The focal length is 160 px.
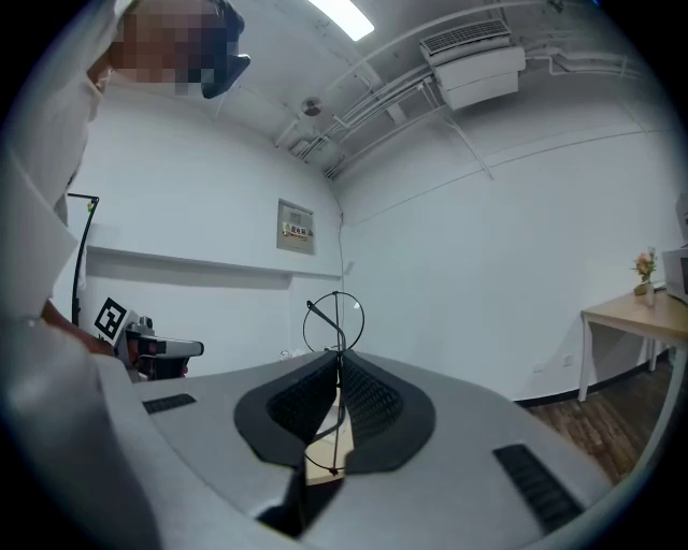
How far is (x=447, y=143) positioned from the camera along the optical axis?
4.265 ft

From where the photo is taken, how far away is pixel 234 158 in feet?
3.844

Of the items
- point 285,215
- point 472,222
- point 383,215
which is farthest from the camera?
point 383,215

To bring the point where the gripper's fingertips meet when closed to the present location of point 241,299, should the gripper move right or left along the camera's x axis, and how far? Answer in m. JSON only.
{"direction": "left", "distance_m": 0.859}

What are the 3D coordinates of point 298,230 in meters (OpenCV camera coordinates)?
(-0.514, -0.445, 1.663)

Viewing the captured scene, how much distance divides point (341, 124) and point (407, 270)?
1.816m

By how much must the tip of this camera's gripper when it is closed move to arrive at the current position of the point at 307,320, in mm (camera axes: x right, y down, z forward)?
(-378, 435, 1456)

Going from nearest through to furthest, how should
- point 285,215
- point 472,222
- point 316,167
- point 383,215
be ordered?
point 472,222 → point 285,215 → point 383,215 → point 316,167

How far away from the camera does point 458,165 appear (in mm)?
1251

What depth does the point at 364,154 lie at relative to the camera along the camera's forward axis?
199.3cm

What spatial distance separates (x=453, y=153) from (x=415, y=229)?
936 millimetres

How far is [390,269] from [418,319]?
0.587 metres

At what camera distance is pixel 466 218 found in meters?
1.223

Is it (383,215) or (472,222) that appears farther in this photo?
(383,215)

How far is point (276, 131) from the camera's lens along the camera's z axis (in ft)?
4.856

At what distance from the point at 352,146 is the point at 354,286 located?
77.09 inches

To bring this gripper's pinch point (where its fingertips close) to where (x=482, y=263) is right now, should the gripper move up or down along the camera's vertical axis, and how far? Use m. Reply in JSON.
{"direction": "up", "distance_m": 0.122}

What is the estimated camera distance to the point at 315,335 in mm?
1569

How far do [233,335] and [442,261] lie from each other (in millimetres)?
1874

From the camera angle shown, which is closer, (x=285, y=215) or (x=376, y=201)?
(x=285, y=215)

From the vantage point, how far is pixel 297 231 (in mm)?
1648

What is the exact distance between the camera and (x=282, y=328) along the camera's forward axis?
141.4 cm

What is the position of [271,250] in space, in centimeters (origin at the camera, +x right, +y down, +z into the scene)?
(-65.4, -18.5, 133.4)

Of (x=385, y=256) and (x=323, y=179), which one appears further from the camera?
(x=323, y=179)

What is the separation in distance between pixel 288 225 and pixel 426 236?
1.379 meters

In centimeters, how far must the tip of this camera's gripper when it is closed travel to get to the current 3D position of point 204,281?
138.3

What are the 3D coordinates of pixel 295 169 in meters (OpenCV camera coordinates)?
(-0.635, -1.274, 1.762)
